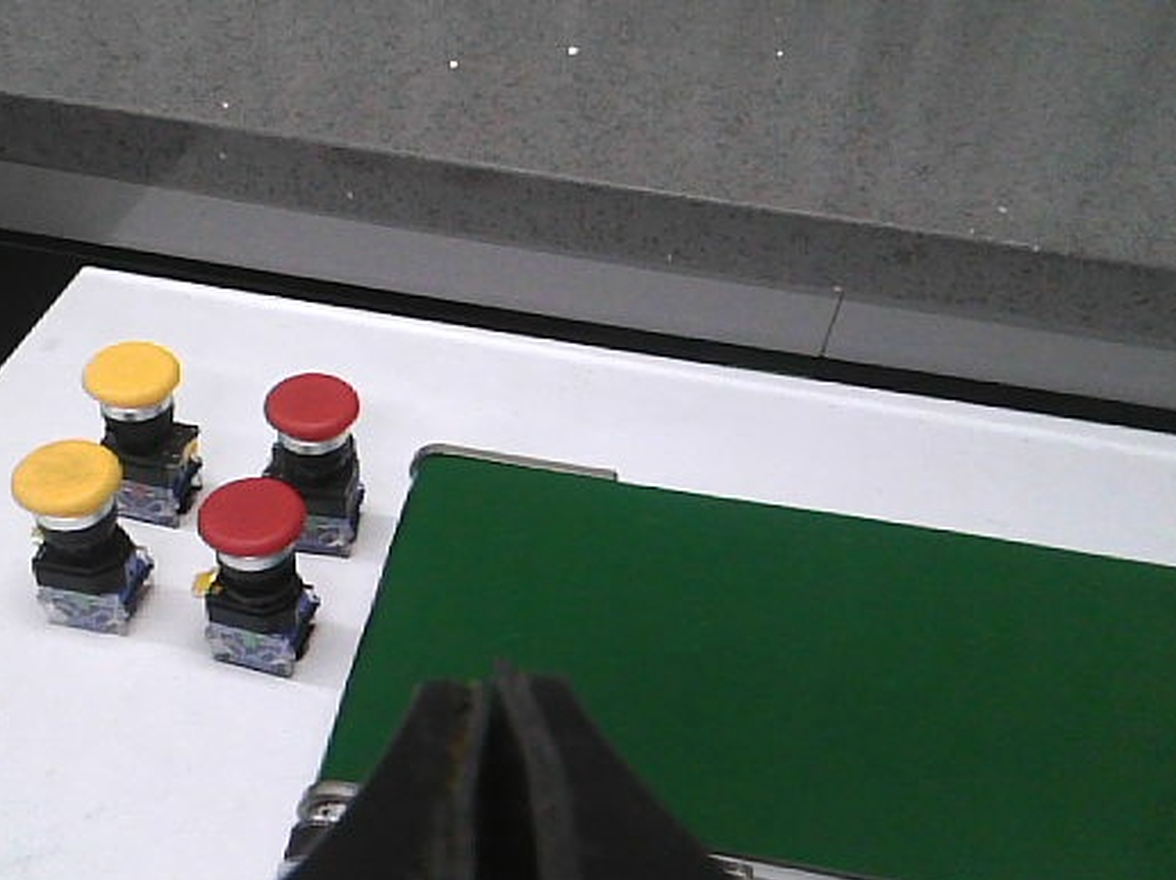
Input: Tapping the yellow button at (x=135, y=374) on its left side as the camera sees it: will that move the yellow button at (x=135, y=374) away from the red button at (x=312, y=408)?
Output: no
Input: In the camera view, does sliding the red button at (x=312, y=408) away from the yellow button at (x=135, y=374) mean moving it left or right?
Output: right
